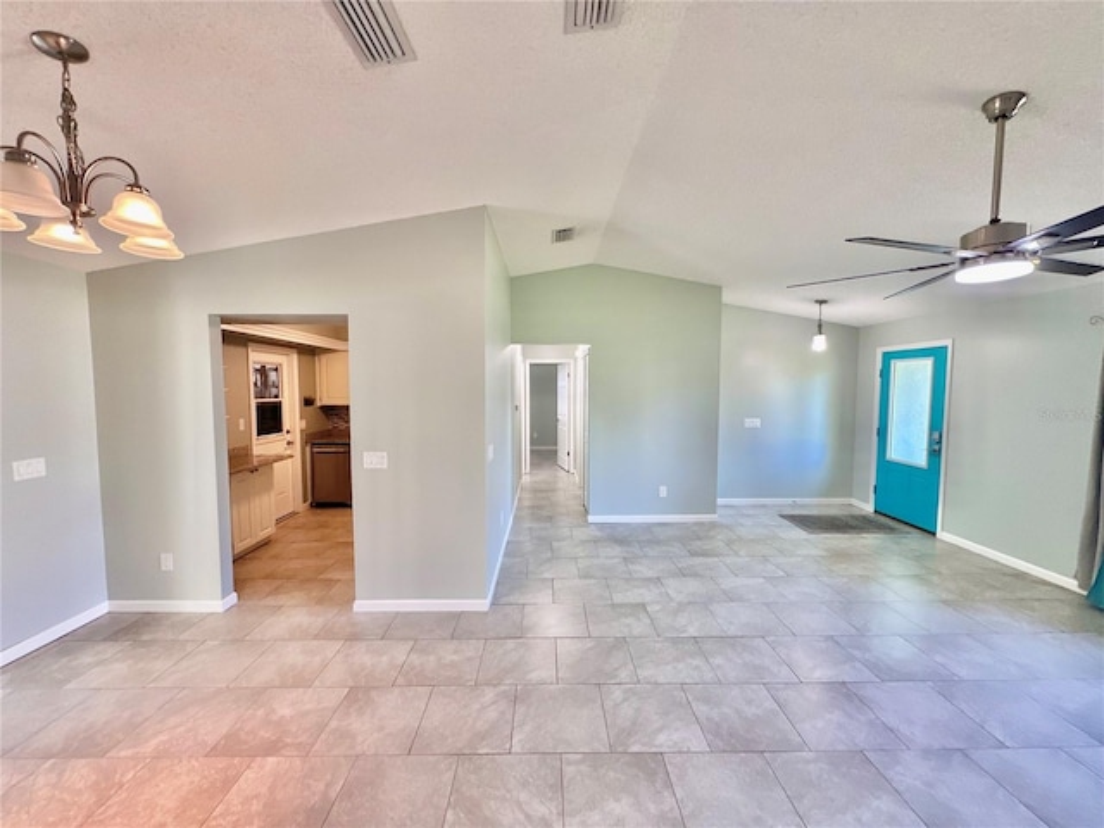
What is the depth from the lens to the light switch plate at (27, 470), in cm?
274.0
